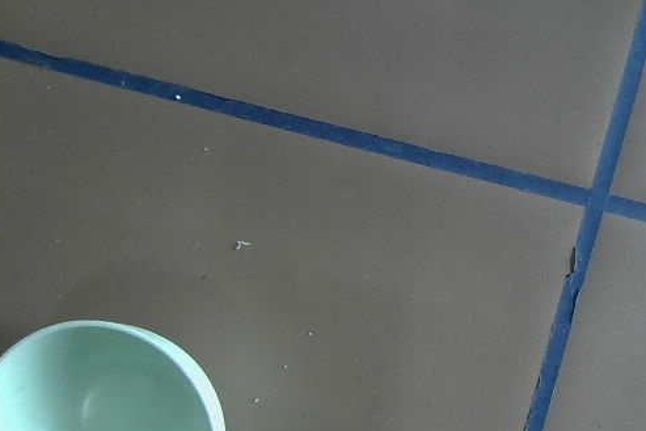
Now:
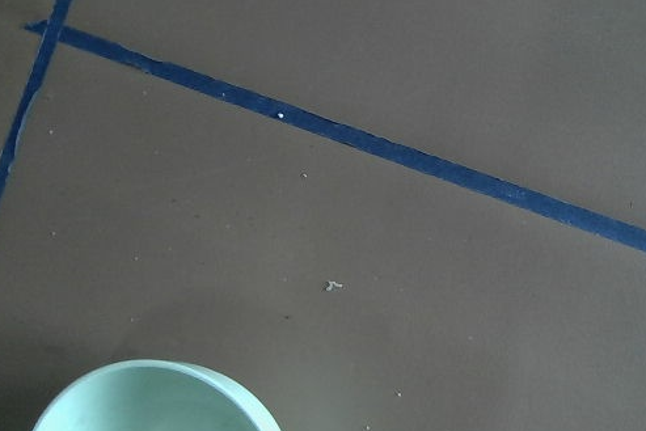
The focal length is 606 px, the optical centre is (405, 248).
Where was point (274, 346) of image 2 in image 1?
[194, 305]
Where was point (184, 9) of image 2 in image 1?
[77, 8]
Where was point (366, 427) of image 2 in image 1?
[284, 366]
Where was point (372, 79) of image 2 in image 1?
[257, 57]
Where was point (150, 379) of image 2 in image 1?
[79, 342]
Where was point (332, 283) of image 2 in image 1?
[240, 243]
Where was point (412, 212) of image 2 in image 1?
[304, 172]
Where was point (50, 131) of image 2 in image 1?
out of view
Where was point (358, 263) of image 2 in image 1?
[261, 223]
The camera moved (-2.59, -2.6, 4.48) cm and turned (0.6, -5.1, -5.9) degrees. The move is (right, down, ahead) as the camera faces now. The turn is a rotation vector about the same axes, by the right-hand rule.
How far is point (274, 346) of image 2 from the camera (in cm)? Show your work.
Match in image 1: (194, 305)
Lens distortion: small
Corrected for the turn = (194, 305) rotated by (-0.6, 5.1, 5.9) degrees = (248, 291)
Disparity in y = 291 − 346 = -55 px
Pixels from centre = 291 − 248 = 43 px
Depth = (focal length × move down − pixels from centre × move ahead) / disparity = (606 × (-2.6) − 43 × 4.48) / (-55) = (-1575.6 − 192.64) / (-55) = -1768.24 / (-55) = 32.1 cm
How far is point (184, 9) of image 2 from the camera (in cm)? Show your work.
Match in image 1: (77, 8)
Lens distortion: small
Corrected for the turn = (77, 8) rotated by (-0.6, 5.1, 5.9) degrees = (169, -3)
Disparity in x = 169 − 184 = -15 px
Pixels from centre = 169 − 405 = -236 px
Depth = (focal length × move right − pixels from centre × move ahead) / disparity = (606 × (-2.59) − (-236) × 4.48) / (-15) = (-1569.54 − (-1057.28)) / (-15) = -512.26 / (-15) = 34.2 cm
